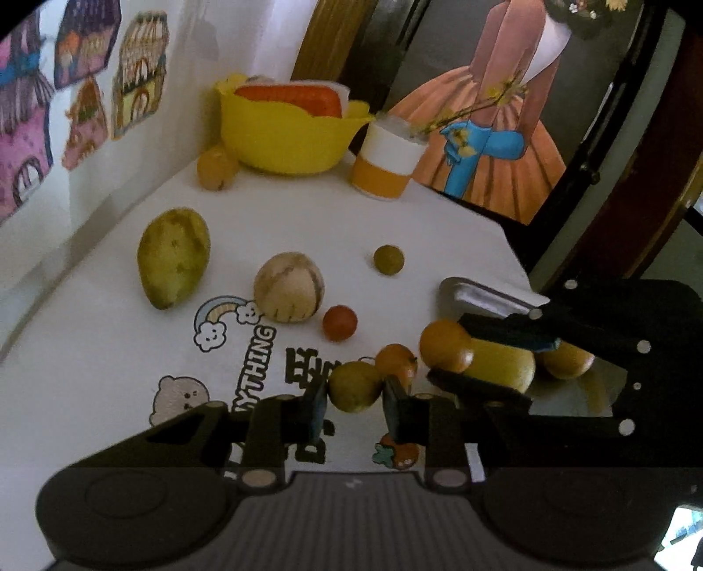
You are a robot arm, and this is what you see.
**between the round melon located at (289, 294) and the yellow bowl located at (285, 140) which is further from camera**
My answer is the yellow bowl.

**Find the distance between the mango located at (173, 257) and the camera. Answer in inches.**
Somewhere near 6.9 inches.

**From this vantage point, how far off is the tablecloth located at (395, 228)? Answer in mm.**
379 millimetres from the camera.

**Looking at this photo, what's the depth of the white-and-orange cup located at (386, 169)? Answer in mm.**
Its depth is about 392 millimetres.

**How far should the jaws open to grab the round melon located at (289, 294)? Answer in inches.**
About 1.8 inches across.

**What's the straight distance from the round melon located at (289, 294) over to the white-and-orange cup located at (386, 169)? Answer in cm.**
26.6 centimetres

